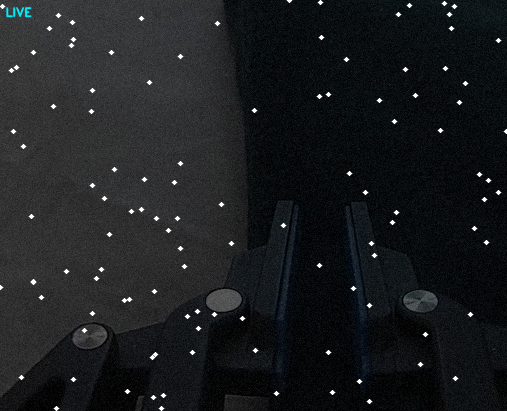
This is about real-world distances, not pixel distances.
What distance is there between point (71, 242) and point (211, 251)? Around 50 mm
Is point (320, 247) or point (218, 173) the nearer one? Point (320, 247)
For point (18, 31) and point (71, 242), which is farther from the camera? Point (18, 31)
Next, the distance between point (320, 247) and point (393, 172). Around 42 mm
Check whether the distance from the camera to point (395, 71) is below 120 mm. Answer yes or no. No
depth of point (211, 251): Around 153 mm
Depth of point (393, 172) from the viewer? Around 157 mm
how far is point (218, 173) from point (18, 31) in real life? Around 129 mm
